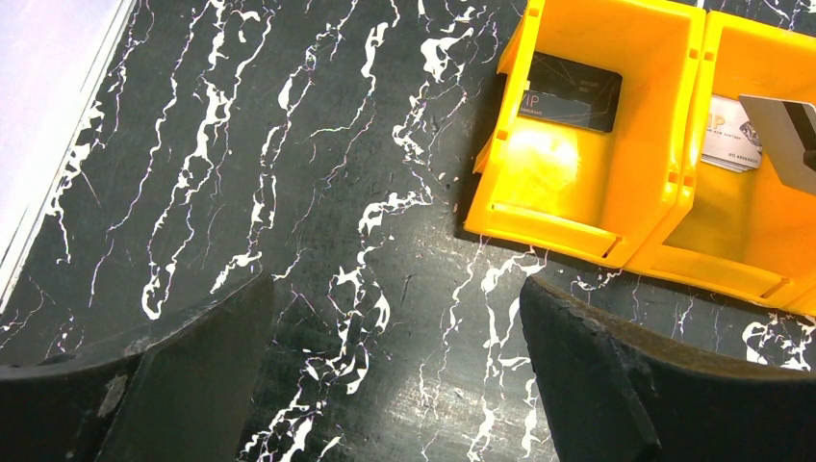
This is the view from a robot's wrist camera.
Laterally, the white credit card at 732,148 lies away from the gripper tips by 277 mm to the right.
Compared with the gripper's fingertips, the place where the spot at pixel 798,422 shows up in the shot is lower.
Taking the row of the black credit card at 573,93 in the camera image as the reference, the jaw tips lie below it.
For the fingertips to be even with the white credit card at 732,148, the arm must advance 191 mm.
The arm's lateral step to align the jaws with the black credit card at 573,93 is 147 mm to the right.
